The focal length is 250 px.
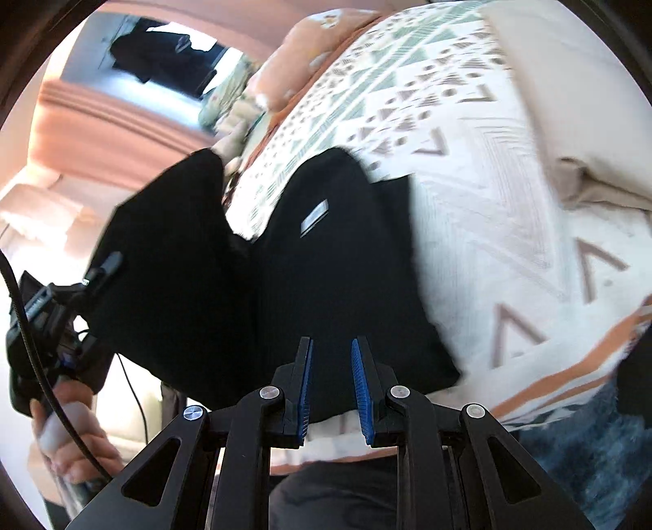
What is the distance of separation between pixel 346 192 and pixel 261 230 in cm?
31.3

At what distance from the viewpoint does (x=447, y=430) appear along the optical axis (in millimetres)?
61

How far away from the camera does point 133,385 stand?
34.08 inches

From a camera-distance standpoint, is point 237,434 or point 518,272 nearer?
point 237,434

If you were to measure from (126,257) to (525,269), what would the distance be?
0.308 metres

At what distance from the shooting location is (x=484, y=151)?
16.9 centimetres

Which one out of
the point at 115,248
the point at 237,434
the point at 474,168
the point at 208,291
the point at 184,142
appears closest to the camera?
the point at 237,434

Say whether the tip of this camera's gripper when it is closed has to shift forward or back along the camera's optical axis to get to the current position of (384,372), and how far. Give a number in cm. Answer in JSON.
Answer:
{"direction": "back", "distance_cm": 4.2}

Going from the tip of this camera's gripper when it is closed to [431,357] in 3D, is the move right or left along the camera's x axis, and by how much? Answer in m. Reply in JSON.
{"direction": "right", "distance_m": 0.070}

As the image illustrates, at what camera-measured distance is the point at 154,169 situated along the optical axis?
1379mm

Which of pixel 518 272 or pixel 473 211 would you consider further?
pixel 473 211

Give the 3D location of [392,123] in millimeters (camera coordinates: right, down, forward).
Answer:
(88, -221, 295)

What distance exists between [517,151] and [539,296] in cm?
11.8

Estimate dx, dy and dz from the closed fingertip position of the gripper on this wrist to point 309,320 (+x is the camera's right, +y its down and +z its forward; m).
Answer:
(-0.022, 0.005, 0.128)

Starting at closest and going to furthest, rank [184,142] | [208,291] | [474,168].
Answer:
[474,168] < [208,291] < [184,142]

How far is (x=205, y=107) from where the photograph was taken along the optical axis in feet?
4.506

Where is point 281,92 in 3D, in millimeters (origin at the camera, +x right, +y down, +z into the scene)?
(-197, -768, 797)

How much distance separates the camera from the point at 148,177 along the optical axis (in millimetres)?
1401

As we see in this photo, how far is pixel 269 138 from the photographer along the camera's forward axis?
2.749ft

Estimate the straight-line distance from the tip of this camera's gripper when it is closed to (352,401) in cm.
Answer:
9.9

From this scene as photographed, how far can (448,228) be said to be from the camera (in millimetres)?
191

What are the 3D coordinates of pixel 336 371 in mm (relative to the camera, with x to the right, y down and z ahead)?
(6, 81, 216)

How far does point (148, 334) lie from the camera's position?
0.189m

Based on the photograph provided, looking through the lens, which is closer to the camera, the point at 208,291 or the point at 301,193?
the point at 208,291

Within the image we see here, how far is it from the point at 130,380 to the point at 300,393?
1.333 m

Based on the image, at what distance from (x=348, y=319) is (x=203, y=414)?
167 mm

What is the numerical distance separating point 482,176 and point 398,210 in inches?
3.52
